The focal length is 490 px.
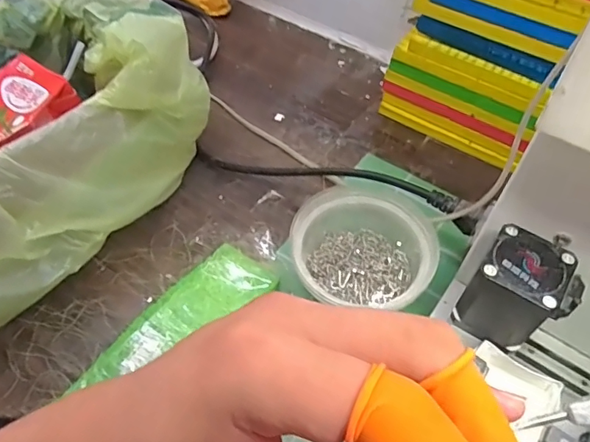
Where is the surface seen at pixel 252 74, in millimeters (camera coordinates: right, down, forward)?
(-46, -156, 517)

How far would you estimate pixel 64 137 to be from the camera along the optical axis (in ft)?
1.036

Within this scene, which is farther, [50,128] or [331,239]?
[331,239]

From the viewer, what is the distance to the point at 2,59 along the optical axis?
370 millimetres

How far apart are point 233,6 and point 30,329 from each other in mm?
433

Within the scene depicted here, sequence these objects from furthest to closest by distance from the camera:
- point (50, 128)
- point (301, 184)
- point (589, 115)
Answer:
point (301, 184) > point (50, 128) > point (589, 115)

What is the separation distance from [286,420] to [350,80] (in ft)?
1.455

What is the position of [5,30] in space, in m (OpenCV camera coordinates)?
(-0.220, -0.146, 0.372)

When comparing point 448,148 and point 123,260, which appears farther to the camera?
point 448,148

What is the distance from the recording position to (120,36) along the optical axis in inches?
12.26

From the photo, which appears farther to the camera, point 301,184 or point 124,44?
point 301,184

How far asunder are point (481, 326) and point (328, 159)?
0.709 ft

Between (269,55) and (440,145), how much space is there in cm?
21.4

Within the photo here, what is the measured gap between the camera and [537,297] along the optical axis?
0.792 feet

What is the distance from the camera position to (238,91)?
49.9cm

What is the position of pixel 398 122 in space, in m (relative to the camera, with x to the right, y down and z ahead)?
(0.102, -0.097, 0.478)

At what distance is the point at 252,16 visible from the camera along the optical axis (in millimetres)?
582

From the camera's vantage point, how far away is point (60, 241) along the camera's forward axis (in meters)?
0.330

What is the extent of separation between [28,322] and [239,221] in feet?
0.558

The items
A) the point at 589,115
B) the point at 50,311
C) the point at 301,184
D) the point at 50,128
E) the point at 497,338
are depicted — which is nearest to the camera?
the point at 589,115

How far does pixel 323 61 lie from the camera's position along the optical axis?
0.530 meters

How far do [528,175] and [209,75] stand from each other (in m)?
0.332

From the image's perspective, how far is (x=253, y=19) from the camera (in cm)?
57.9
